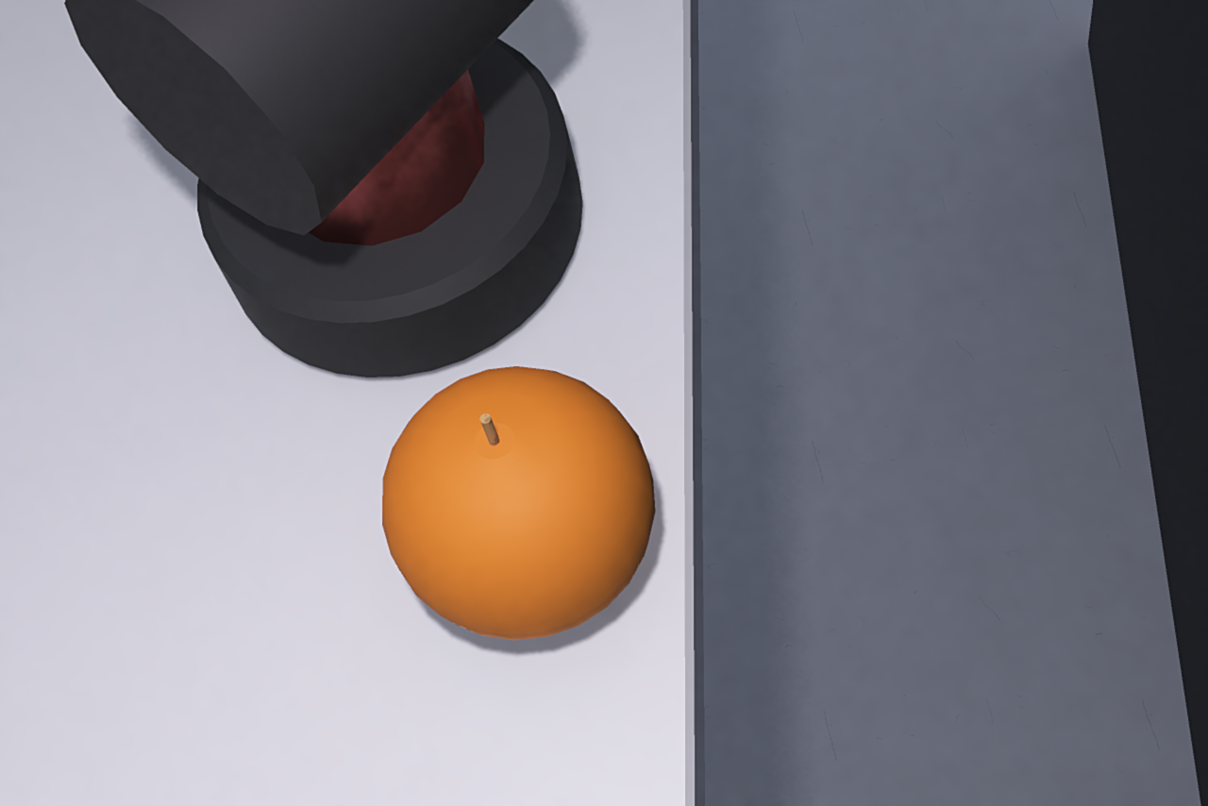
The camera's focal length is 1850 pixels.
In this image, the depth of pixel (614, 562) is roughly 42 cm.
The distance between the lens and pixel (333, 190) is 42 cm.
Pixel (806, 152) sits 164 cm from the camera.
Judging by eye, pixel (666, 782) is 43 cm from the camera.
The distance from the camera to pixel (416, 405) exceeds that to pixel (285, 8) by 10 cm.
The scene depth at pixel (486, 298) is 48 cm.
